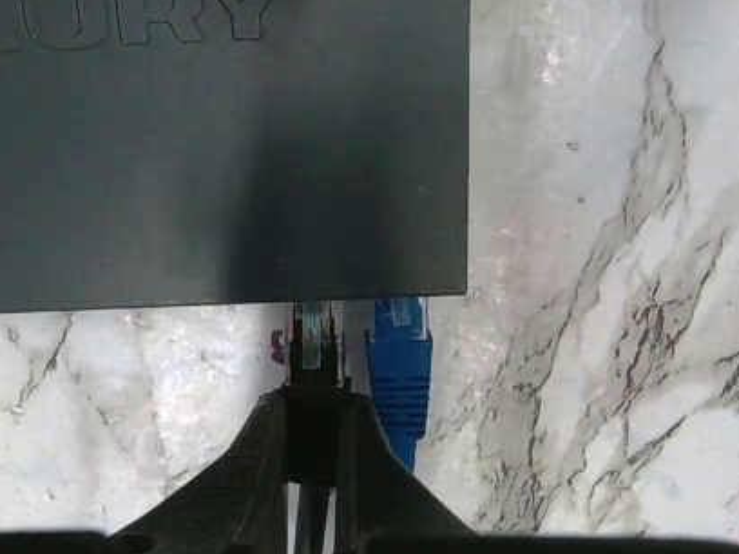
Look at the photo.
[INFO] pixel <317, 353> camera distance: 143 millimeters
[INFO] nearer of pixel <479, 451> and pixel <319, 82>: Pixel <319, 82>
[INFO] pixel <361, 0> compared to pixel <238, 507>, nearer: Pixel <238, 507>
[INFO] pixel <388, 118> ↔ pixel <238, 507> distance: 65 millimeters
